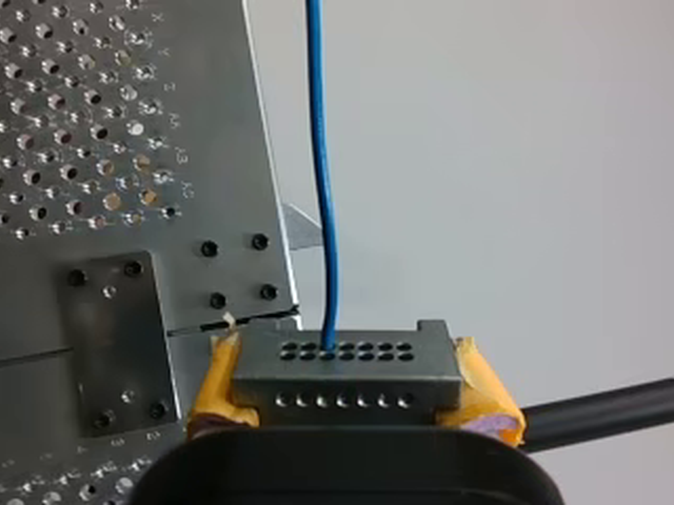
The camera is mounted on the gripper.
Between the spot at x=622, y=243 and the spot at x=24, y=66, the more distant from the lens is the spot at x=622, y=243.
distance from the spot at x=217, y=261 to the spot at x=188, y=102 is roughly 4 inches
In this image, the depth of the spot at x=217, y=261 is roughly 15 inches.
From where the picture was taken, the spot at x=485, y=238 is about 16 inches away.
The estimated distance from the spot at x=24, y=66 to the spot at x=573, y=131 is 13 inches.
